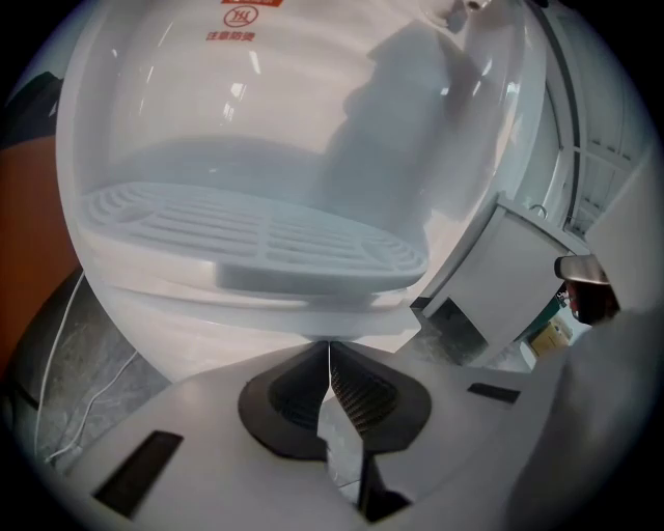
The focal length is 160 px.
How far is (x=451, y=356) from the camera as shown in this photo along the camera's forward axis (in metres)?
0.65

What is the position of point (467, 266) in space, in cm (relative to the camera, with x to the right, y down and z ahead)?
(71.5, 0.5, 67.6)

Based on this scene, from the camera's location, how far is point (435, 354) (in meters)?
0.63

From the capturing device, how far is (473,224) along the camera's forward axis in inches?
23.17

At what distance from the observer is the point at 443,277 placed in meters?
0.77

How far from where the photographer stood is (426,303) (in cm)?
87.1

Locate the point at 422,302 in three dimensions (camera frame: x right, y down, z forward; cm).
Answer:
(54.9, 22.5, 85.6)

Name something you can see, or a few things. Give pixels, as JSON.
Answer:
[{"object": "cabinet door", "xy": [517, 273]}]

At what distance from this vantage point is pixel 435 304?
2.707 feet

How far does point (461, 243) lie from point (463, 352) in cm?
64.0

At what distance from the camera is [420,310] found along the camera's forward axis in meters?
0.89

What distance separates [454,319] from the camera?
93.5 centimetres
